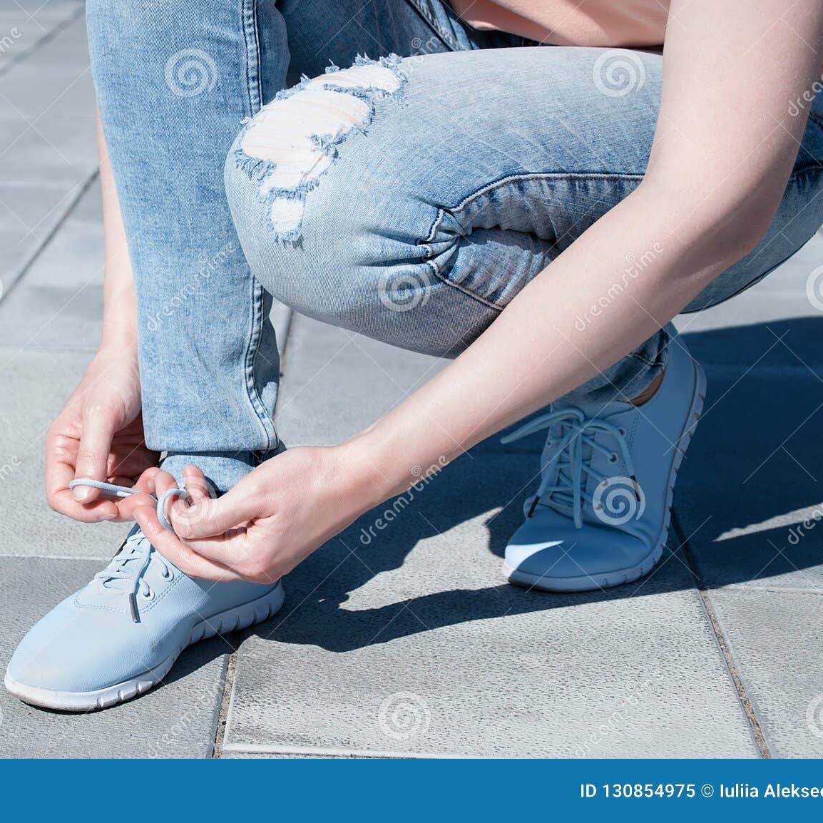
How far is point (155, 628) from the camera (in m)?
1.42
